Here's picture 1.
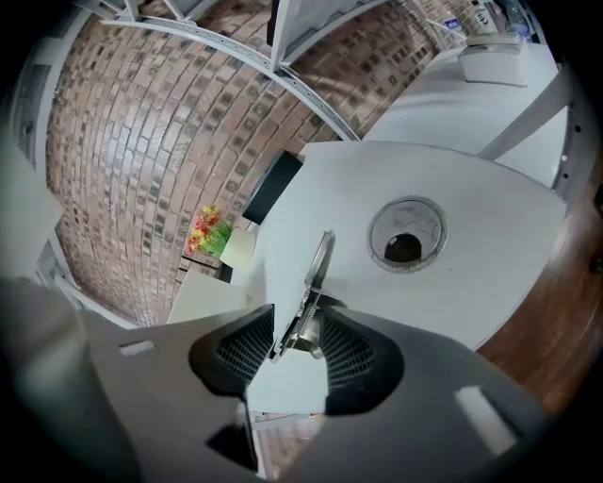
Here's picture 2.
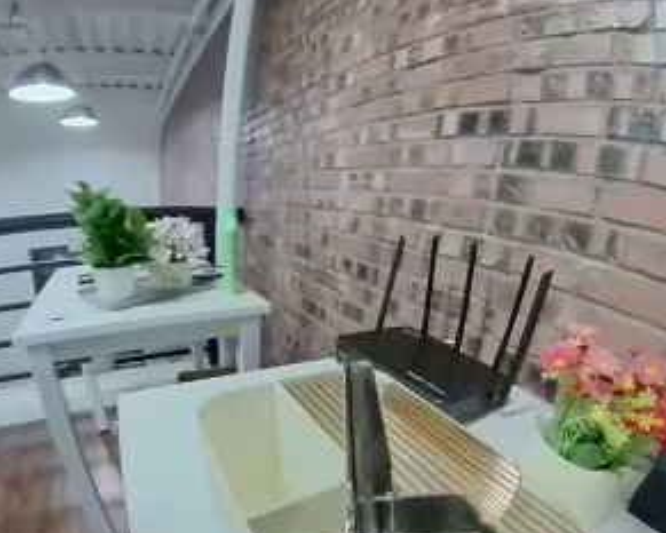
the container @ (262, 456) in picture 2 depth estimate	0.232 metres
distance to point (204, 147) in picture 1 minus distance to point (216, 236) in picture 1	0.064 metres
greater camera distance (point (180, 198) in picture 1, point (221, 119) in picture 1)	point (180, 198) in picture 1
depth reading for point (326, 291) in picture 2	1.112 metres
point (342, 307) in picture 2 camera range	1.031 metres
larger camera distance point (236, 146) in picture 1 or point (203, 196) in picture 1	point (203, 196) in picture 1
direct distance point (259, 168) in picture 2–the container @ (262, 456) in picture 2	1.557 metres
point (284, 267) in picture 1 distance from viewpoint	0.220 metres
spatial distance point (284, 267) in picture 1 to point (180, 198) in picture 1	0.575 metres
